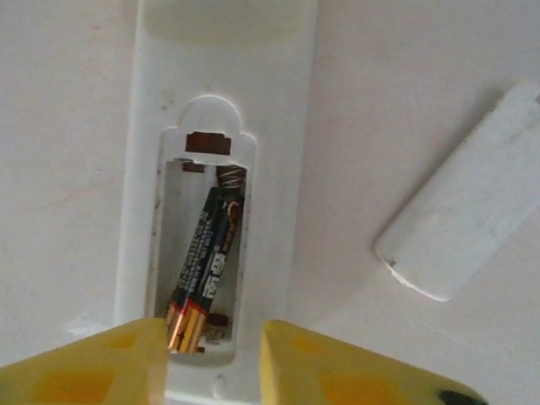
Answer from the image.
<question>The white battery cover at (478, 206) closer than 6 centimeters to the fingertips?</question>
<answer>no</answer>
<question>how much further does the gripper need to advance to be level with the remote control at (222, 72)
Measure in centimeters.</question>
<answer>About 5 centimeters along the axis.</answer>
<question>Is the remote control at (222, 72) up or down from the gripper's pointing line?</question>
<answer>The gripper should go up.</answer>
